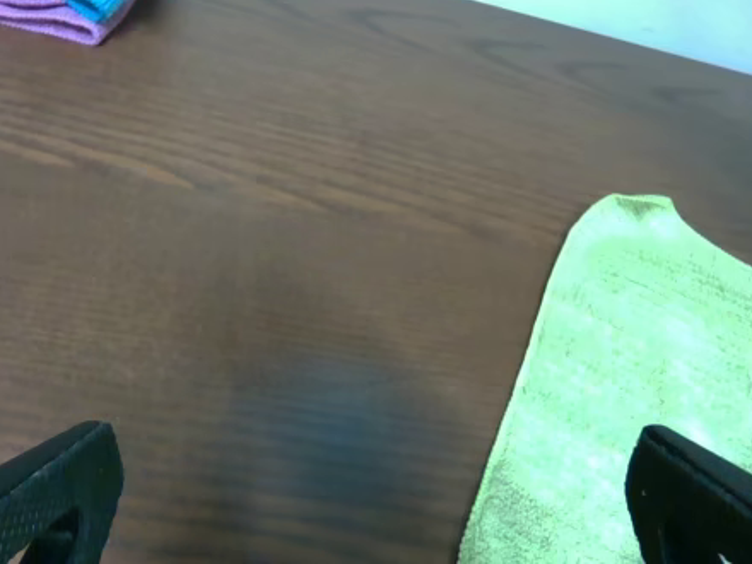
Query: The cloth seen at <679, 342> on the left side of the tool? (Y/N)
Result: N
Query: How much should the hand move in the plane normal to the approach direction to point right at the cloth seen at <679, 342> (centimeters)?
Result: right 17.8 cm, then down 11.1 cm
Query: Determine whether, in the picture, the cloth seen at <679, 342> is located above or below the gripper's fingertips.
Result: above
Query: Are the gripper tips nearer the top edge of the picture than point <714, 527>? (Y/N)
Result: Y
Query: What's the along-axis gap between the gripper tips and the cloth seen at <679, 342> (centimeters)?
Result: 19.3 cm
